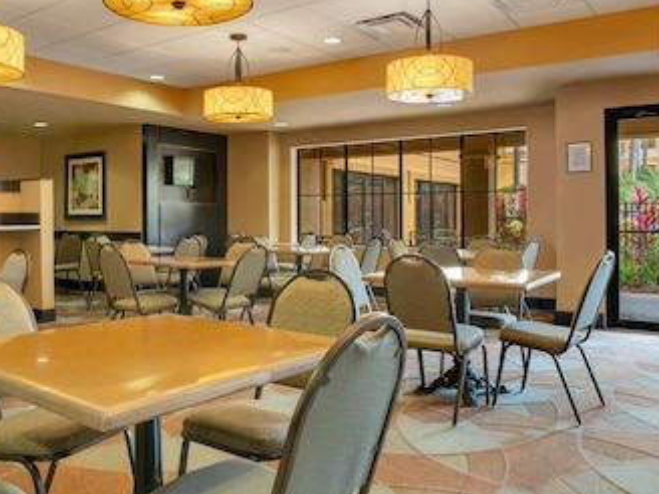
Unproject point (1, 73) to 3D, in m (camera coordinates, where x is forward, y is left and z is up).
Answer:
(4.00, 2.21, 1.17)

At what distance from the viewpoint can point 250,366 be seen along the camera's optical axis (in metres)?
1.62

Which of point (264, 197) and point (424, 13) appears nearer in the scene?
point (424, 13)

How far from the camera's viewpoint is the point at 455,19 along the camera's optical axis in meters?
5.67

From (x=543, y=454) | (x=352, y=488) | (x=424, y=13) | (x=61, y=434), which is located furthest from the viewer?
(x=424, y=13)

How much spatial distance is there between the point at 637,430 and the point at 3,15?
5.70 meters

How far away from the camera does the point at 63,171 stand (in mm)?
10658

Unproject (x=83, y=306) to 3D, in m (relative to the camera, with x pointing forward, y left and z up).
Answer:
(8.20, 3.33, -0.80)

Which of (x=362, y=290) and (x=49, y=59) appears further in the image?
(x=49, y=59)

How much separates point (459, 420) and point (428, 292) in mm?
754

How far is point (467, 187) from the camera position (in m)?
8.85

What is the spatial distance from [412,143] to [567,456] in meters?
6.61

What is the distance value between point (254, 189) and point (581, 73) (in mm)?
5582

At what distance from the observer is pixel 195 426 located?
2.12m

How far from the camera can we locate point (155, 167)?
935 cm

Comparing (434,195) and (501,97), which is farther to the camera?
(434,195)

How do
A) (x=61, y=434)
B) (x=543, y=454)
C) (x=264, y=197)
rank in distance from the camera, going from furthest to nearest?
1. (x=264, y=197)
2. (x=543, y=454)
3. (x=61, y=434)

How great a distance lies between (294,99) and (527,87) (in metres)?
2.68

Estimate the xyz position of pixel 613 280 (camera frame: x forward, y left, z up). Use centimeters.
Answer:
(675, -299, -34)

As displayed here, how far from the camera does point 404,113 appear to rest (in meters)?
8.72

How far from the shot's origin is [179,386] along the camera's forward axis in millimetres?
1393

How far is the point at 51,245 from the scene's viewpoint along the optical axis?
6.98 meters

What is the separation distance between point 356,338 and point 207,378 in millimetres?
459
